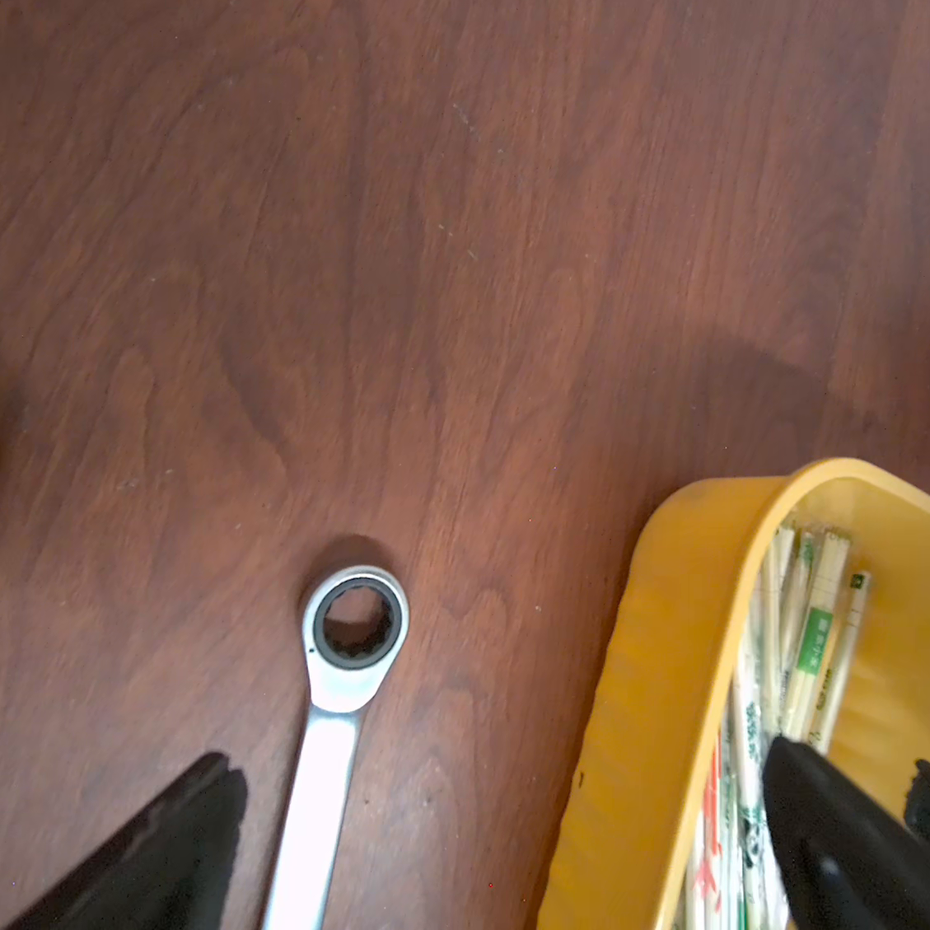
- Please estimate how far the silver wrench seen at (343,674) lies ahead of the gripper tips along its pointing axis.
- 0.05m
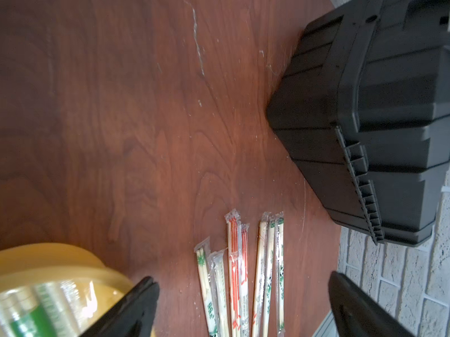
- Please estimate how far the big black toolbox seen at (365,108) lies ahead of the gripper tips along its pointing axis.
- 0.11m
